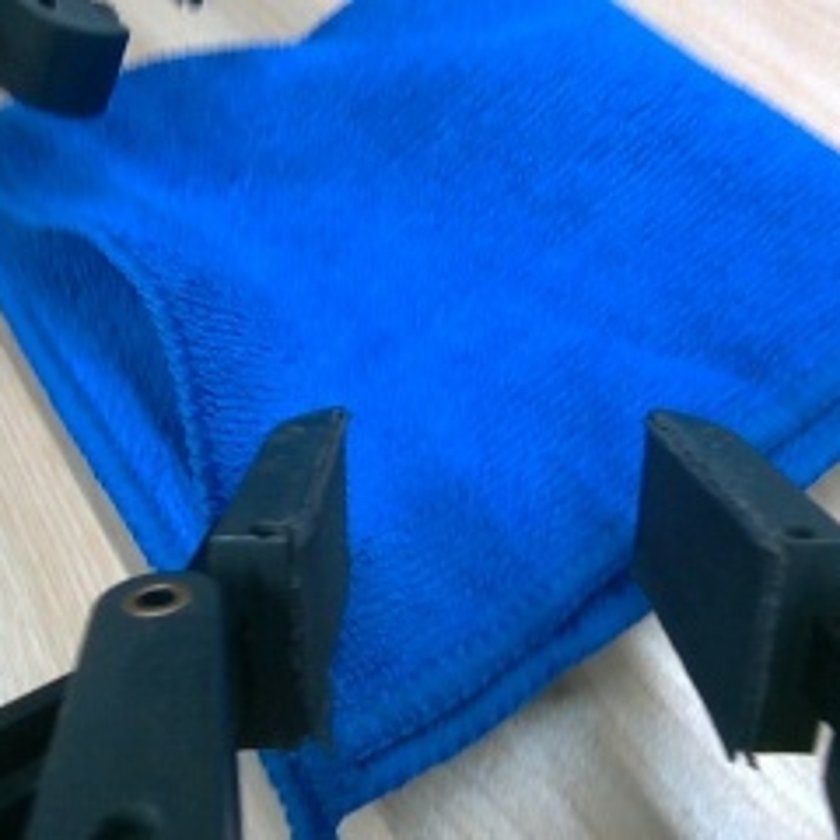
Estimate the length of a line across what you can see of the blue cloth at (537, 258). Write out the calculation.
Actual size ≈ 13.2 cm
Edge pixels: (115, 498), (781, 120)
Size in the image = √((781 - 115)² + (498 - 120)²) = 766 px
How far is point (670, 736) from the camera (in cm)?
11.5
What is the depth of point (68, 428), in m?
0.135
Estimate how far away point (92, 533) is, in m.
0.136
